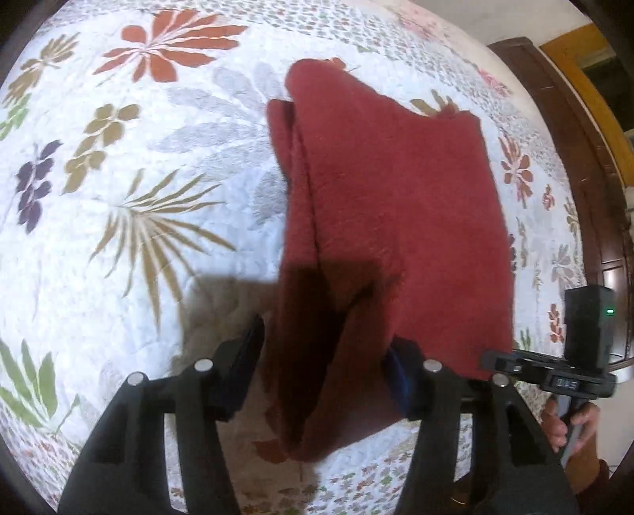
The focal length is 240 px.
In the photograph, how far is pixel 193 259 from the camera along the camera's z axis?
12.0 cm

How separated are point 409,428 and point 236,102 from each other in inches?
11.96

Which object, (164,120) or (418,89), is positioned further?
(418,89)

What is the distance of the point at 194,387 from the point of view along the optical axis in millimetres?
62

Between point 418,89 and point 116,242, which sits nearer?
point 116,242

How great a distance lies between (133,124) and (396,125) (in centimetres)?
19.4

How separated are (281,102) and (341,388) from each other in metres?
0.190

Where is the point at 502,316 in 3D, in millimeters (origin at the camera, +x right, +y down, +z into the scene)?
(161, 49, 165)

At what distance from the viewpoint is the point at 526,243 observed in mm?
311

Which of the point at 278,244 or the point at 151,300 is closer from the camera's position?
the point at 151,300

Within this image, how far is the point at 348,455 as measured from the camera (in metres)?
0.134

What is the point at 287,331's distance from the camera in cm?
10.9

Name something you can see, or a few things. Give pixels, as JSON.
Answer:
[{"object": "dark red cloth", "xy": [388, 206]}]

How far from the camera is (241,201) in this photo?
141 millimetres

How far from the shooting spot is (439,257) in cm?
14.8

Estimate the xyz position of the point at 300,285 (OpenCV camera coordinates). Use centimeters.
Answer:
(-0.8, 1.1, 10.8)

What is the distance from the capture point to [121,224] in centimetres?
10.4

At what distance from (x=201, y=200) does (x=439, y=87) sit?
337 mm
